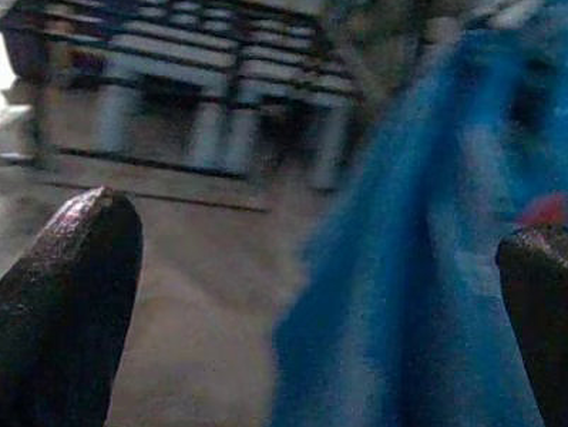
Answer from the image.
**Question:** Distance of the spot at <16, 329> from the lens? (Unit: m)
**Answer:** 0.063

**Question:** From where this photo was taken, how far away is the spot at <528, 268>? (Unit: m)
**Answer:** 0.095

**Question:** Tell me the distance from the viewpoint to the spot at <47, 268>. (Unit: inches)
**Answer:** 2.9

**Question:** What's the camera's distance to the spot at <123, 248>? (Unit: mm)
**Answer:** 94

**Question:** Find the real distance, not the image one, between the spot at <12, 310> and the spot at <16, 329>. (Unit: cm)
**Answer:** 0.3

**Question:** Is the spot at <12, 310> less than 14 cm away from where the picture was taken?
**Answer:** Yes

